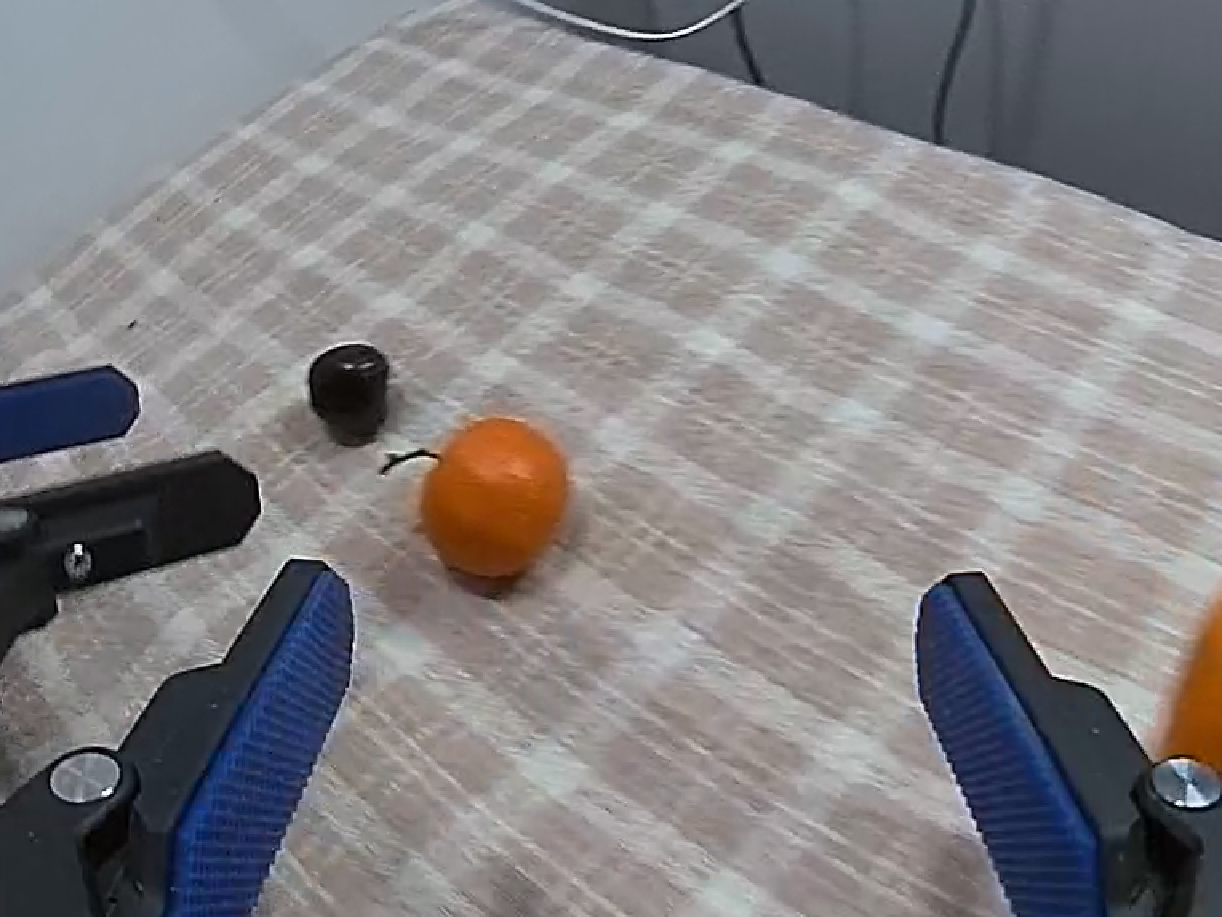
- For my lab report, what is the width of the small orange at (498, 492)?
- 3.2 centimeters
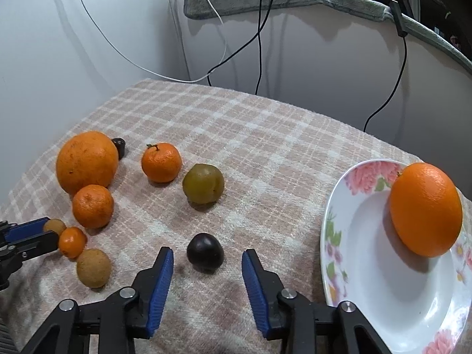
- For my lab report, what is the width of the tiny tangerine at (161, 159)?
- 3.7 centimeters
